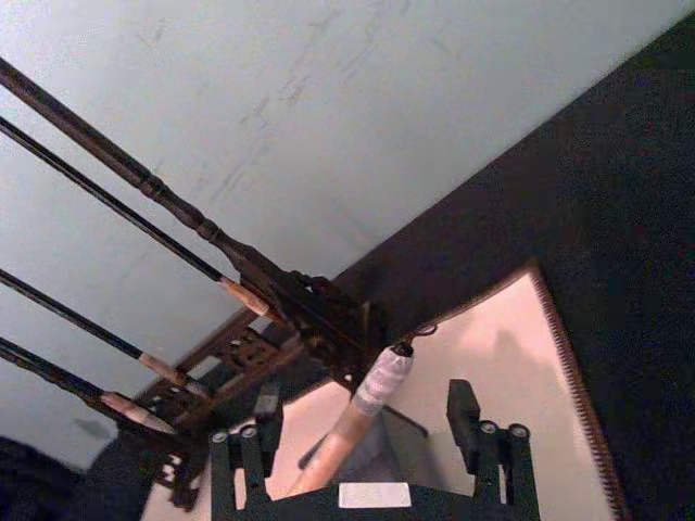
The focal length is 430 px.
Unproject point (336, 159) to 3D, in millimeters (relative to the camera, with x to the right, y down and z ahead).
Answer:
(-9, -97, 408)

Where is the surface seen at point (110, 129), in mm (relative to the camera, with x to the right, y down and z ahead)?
(-227, -127, 410)

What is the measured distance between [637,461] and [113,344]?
33.8 centimetres

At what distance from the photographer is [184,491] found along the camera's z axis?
16.49 inches

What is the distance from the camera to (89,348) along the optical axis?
64.9 cm

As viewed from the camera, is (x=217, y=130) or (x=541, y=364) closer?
(x=541, y=364)

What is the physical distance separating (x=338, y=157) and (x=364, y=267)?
118 mm

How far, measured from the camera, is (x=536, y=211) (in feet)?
0.992

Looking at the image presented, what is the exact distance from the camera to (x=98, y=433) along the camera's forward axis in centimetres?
82.5

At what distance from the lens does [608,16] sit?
314mm

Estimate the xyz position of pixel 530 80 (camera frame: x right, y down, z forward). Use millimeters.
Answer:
(151, -148, 347)

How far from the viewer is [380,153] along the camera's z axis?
40.1 cm

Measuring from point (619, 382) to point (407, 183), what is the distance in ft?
0.880

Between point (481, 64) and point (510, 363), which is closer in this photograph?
point (510, 363)

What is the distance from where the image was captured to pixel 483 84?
0.353 m

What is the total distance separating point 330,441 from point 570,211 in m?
0.207

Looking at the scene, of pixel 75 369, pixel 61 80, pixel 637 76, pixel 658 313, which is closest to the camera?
pixel 658 313

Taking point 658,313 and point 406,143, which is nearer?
point 658,313

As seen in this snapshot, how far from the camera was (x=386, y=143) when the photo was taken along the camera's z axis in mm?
394

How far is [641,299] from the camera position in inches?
8.14

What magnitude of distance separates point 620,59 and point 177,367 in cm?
43.1

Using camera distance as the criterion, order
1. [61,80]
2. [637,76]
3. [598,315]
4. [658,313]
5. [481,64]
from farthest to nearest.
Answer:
[61,80], [481,64], [637,76], [598,315], [658,313]

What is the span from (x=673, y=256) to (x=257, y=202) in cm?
35.5
